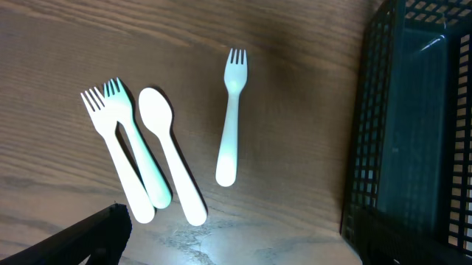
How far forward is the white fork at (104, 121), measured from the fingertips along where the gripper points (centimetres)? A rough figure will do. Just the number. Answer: 17
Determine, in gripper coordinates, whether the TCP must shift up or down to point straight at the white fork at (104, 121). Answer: down
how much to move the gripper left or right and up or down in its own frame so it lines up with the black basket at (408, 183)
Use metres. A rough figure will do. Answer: right 0.19, down 0.10
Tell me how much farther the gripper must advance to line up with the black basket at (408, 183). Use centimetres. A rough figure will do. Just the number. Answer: 14
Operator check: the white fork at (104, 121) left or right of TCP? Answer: left
